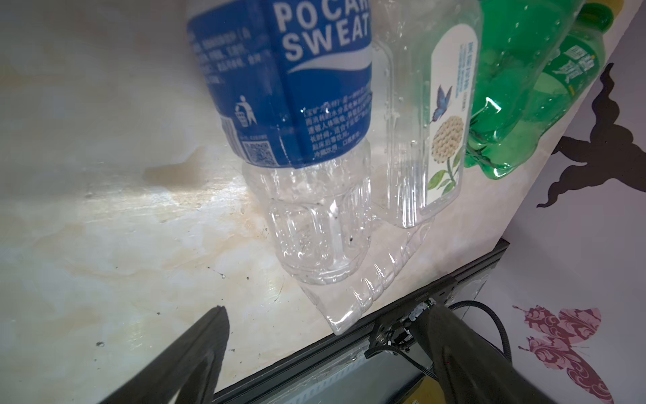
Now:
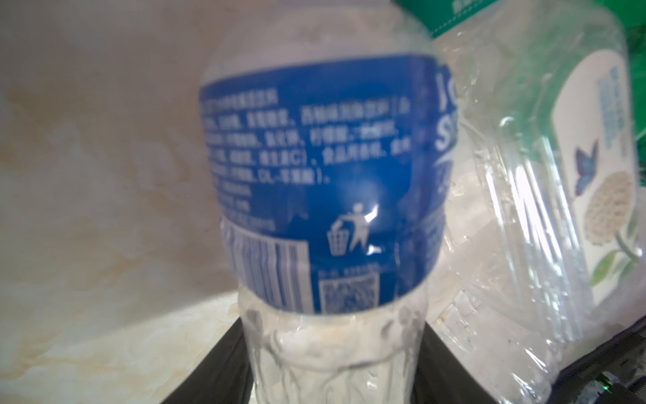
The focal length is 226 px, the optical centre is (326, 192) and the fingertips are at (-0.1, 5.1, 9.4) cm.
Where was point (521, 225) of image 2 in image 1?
[400, 133]
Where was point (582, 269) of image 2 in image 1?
[425, 174]
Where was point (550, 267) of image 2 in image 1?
[409, 169]
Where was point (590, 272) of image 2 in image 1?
[429, 179]
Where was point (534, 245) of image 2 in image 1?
[404, 150]
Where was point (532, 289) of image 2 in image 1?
[396, 186]
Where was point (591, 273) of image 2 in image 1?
[429, 180]
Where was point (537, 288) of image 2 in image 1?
[399, 186]
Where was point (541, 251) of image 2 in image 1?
[407, 156]
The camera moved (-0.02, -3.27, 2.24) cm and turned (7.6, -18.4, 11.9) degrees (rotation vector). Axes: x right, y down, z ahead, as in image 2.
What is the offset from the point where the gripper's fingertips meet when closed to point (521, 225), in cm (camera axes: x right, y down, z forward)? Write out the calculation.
Match in image 1: (400, 133)
Lens distortion: small
With the camera's turn undone = (400, 133) rotated by (-7.6, 18.4, -11.9) degrees = (475, 133)
Disparity in y = 133 − 225 = -92 px
Pixels from centre = 133 − 192 = -59 px
Depth = (focal length × move down − pixels from centre × move ahead) ÷ disparity = (226 × (-3.27) − (-59) × 2.24) ÷ (-92) = (-739.02 − (-132.16)) ÷ (-92) = -606.86 ÷ (-92) = 6.6 cm
Right of the camera = (x − centre x) × depth ÷ focal length = (521 − 326) × 6.6 ÷ 226 = 5.7 cm
Down from the camera = (y − centre y) × depth ÷ focal length = (225 − 192) × 6.6 ÷ 226 = 1.0 cm
From the fingertips = (right, down, depth) − fingertips = (5.7, 1.0, 6.6) − (-0.1, 5.1, 9.4) = (5.8, -4.1, -2.8) cm
Would the fingertips close on that exact spot? no
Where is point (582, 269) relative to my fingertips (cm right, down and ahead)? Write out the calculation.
Match in image 1: (425, 174)
Lens distortion: small
With the camera's turn undone = (425, 174) rotated by (-7.6, 18.4, -11.9) degrees = (523, 170)
Disparity in y = 170 − 269 = -99 px
Pixels from centre = 170 − 192 = -22 px
Depth = (focal length × move down − pixels from centre × move ahead) ÷ disparity = (226 × (-3.27) − (-22) × 2.24) ÷ (-99) = (-739.02 − (-49.28)) ÷ (-99) = -689.74 ÷ (-99) = 7.0 cm
Right of the camera ≈ 7.9 cm
Down from the camera ≈ 2.2 cm
From the fingertips = (right, down, depth) − fingertips = (7.9, 2.2, 7.0) − (-0.1, 5.1, 9.4) = (8.0, -2.9, -2.4) cm
Would the fingertips close on that exact spot? no
